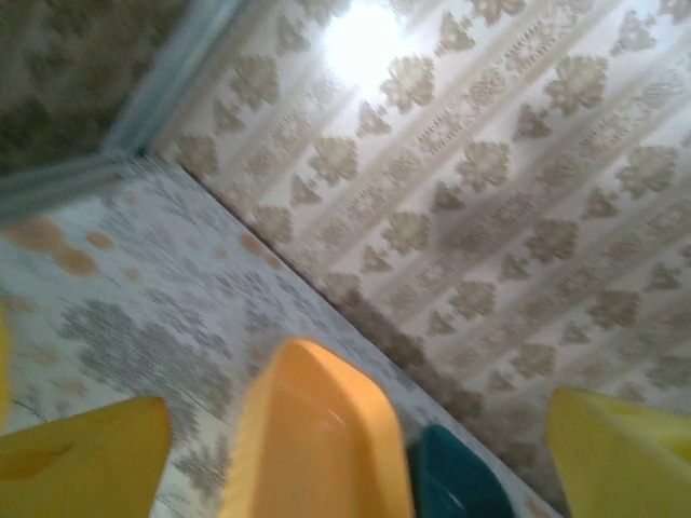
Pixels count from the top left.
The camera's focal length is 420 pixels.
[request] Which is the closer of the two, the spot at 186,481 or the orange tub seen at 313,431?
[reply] The spot at 186,481 sits closer.
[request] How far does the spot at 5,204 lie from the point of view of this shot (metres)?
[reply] Somewhere near 0.359 metres.
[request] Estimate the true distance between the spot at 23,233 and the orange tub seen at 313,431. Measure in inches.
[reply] That's roughly 12.6 inches.
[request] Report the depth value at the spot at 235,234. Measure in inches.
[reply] Roughly 22.6 inches from the viewpoint.
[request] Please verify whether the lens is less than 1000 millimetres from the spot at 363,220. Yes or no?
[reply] yes
